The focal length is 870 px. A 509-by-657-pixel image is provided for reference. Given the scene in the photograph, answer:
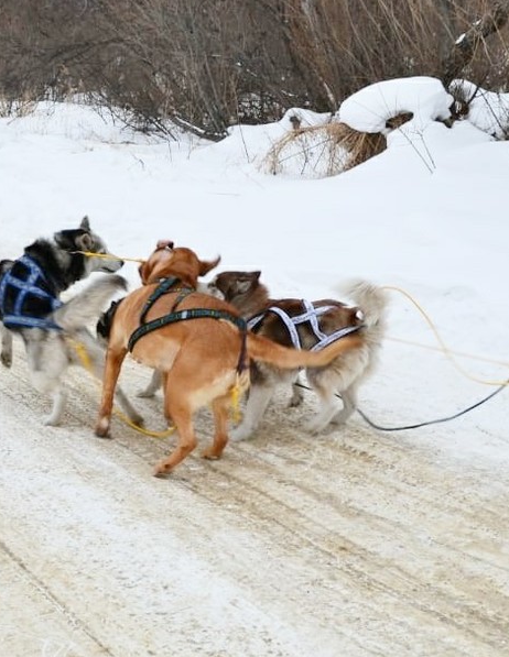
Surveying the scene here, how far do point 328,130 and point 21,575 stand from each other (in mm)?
9170

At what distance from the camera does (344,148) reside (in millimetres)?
11811

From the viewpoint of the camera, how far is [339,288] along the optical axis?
18.1 ft

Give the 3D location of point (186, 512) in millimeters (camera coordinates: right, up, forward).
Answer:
(-354, -962, 4498)

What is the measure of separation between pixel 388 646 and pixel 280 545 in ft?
2.92

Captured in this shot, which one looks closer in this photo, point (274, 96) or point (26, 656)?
point (26, 656)

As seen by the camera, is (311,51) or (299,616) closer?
(299,616)

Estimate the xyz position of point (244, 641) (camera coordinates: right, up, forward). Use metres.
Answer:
(-0.04, -1.25, 3.41)

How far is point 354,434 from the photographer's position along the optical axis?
5.57 metres

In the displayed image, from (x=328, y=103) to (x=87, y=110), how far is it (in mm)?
6906

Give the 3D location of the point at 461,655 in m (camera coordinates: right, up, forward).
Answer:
(0.81, -1.28, 3.34)

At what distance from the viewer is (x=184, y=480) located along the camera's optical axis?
490 centimetres

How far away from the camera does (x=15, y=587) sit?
3.76 meters

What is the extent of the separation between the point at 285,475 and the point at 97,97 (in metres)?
15.1

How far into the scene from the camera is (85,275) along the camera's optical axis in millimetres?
6631

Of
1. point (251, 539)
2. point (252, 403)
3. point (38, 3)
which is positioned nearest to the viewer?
point (251, 539)

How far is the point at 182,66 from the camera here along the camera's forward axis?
15.1 meters

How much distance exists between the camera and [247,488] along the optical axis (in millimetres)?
4796

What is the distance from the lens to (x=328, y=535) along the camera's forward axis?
4258 millimetres

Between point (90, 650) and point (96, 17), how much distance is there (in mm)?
15545

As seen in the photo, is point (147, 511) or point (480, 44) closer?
point (147, 511)

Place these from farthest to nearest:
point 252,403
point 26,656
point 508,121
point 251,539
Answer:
point 508,121
point 252,403
point 251,539
point 26,656

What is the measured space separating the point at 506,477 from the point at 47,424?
9.45ft
